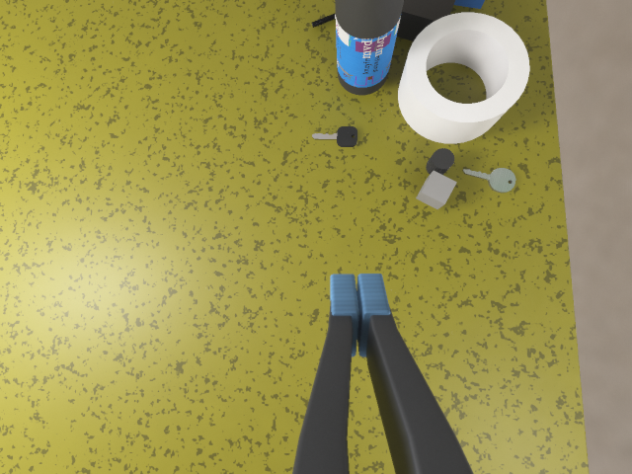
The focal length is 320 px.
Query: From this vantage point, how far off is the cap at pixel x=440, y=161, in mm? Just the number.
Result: 318
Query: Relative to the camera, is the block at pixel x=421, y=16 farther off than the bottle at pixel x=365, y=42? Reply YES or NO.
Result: YES.
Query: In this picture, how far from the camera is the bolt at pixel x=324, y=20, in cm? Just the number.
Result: 36.9
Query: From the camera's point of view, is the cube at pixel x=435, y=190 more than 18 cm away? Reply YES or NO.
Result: YES.
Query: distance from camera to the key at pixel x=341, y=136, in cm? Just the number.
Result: 35.2
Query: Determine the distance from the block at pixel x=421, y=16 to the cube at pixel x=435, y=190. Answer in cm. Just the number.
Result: 18.1
